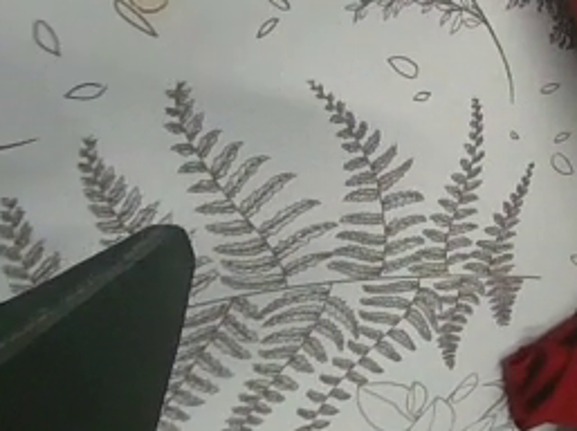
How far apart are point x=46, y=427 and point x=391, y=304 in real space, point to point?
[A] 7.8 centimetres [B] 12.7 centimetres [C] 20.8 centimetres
B
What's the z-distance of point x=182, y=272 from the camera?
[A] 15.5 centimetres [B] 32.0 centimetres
A
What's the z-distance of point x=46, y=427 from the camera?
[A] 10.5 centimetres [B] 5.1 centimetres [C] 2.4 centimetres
A
